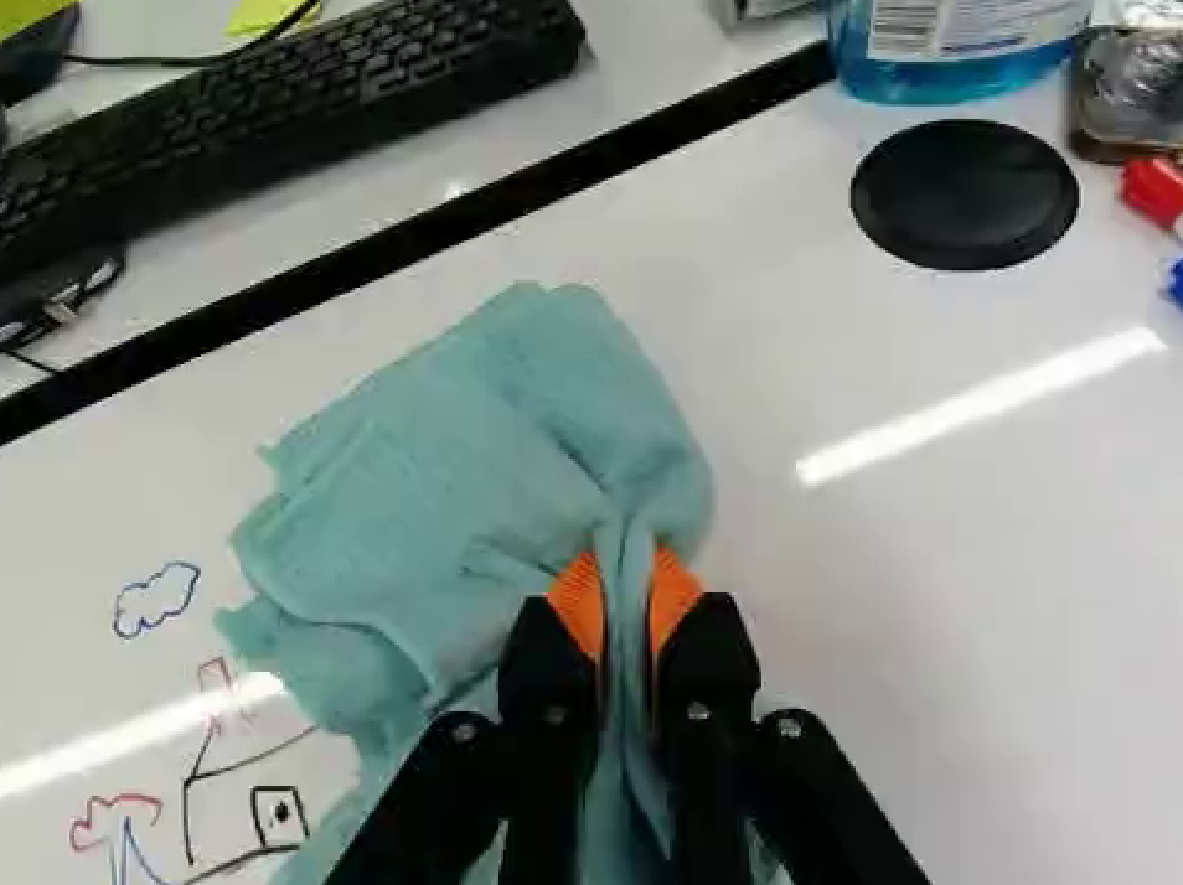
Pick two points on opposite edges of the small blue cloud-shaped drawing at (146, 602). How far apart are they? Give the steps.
Physical size ≈ 4.2 cm
Endpoints: (111, 621), (199, 575)
Size in the image = √((199 - 111)² + (621 - 575)²) = 99 px
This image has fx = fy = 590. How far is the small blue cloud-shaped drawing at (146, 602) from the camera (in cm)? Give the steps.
Distance = focal length · physical size / size in the image = 590 · 4.2 / 99 = 25.0 cm
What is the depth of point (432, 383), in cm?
22.8
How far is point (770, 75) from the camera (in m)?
0.311
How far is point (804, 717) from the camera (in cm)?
12.5
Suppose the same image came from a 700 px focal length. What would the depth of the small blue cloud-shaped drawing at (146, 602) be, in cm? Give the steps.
Distance = focal length · physical size / size in the image = 700 · 4.2 / 99 = 29.7 cm
